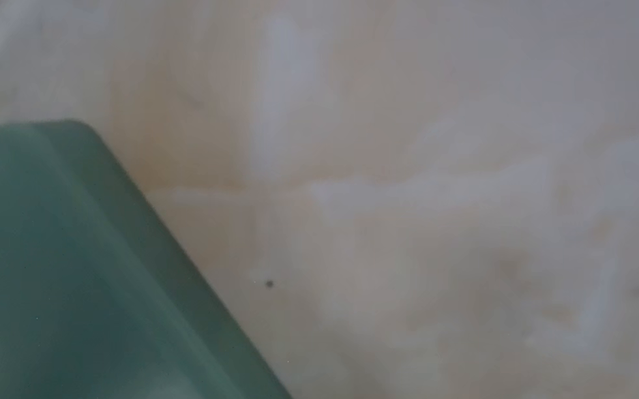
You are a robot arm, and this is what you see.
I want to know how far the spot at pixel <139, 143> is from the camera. I'd estimate 0.075 meters.
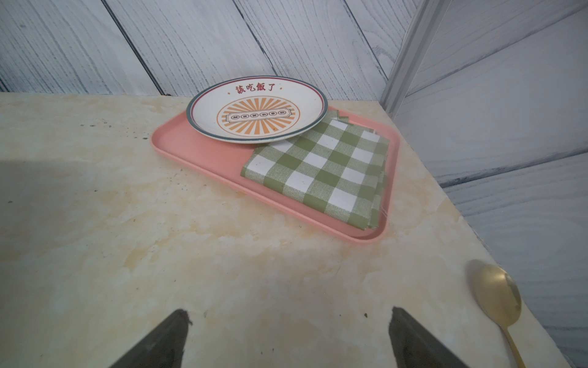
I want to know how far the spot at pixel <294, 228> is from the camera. I'd estimate 0.211 meters.
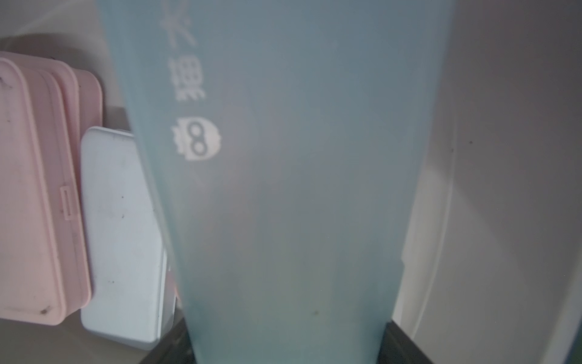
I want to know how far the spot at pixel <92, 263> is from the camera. I'd estimate 0.185 meters.
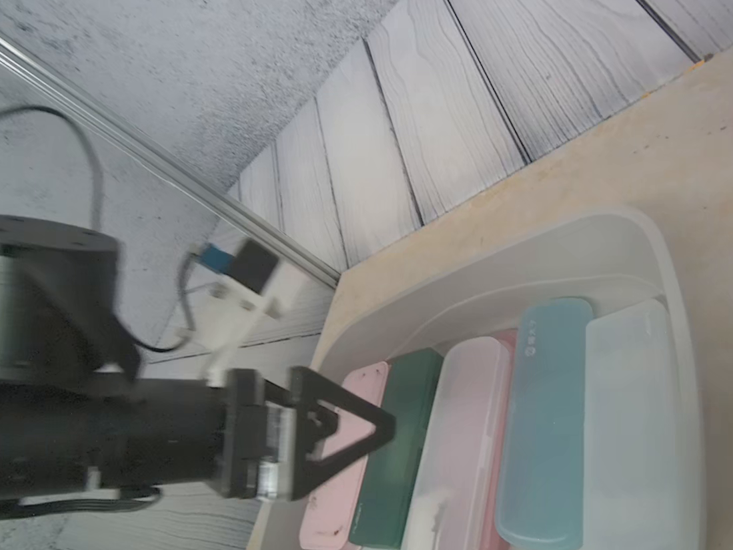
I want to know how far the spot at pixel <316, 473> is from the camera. I'd estimate 0.243 meters.
